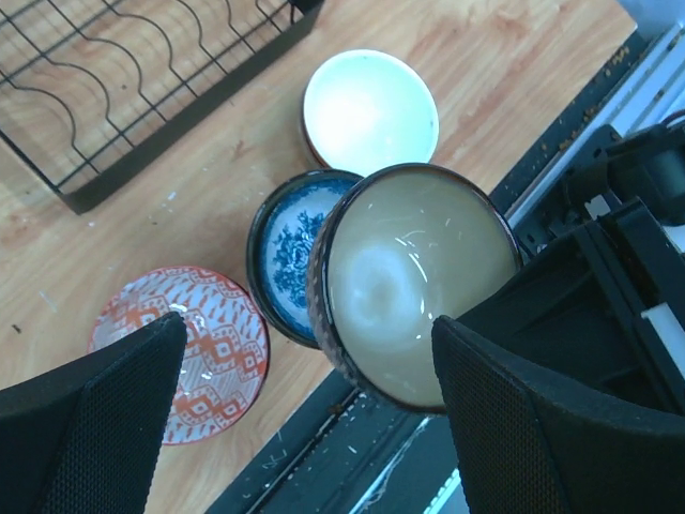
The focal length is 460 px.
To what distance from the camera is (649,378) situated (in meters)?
0.16

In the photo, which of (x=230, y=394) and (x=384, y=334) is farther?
(x=230, y=394)

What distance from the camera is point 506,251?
238mm

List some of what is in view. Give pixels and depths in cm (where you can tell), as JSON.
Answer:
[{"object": "plain white bowl", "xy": [369, 110], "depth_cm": 42.5}, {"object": "blue-and-white floral bowl", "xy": [286, 252], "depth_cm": 35.6}, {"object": "red-patterned bowl", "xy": [183, 354]}]

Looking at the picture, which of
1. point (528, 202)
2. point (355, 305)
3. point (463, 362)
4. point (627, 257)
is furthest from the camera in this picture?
point (528, 202)

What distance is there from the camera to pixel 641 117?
23.33 inches

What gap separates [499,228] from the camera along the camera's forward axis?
0.24 meters

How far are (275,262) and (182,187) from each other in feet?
0.41

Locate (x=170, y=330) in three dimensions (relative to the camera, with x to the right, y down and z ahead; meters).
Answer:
(-0.049, 0.021, 0.128)

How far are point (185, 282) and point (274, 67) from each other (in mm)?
241

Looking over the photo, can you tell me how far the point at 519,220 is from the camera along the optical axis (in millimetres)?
506

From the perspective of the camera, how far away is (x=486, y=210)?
0.24 meters

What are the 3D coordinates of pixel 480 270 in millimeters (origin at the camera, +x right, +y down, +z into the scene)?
(71, 7, 245)

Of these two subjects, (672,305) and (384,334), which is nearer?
(672,305)

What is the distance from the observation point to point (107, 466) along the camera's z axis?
0.09m

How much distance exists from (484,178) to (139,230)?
0.35 meters

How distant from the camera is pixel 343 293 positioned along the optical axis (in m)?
0.23

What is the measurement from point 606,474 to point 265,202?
0.27 meters
